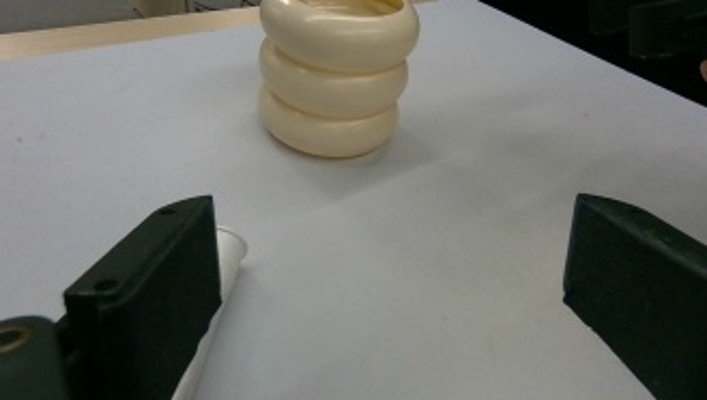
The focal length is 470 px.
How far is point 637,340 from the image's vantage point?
0.081 meters

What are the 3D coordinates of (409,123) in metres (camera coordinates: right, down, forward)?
(0.046, -0.064, 0.386)

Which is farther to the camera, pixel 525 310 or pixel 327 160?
pixel 327 160

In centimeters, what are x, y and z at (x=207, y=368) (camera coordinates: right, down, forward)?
(-6.4, 7.4, 20.6)

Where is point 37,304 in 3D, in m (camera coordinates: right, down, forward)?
(-0.146, 0.048, 0.216)

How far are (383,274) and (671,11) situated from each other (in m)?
0.186

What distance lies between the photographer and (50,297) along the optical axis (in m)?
0.219

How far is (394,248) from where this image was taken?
277 millimetres

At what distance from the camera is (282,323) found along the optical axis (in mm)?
228

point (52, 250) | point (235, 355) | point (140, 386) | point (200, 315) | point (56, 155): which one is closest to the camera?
point (140, 386)

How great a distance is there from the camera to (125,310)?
0.210ft

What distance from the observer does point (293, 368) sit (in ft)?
0.696

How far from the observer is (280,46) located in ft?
0.924

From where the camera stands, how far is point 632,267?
0.265ft

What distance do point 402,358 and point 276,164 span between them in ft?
0.517

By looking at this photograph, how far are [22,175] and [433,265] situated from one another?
0.247 metres

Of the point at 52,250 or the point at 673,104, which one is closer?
the point at 52,250

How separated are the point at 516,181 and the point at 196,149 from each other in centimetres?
23.2

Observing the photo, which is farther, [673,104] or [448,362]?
[673,104]

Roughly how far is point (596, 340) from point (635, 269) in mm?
199

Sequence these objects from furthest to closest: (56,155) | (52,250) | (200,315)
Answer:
(56,155), (52,250), (200,315)

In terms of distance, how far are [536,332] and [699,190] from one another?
0.241 m

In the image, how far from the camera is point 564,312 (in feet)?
0.858
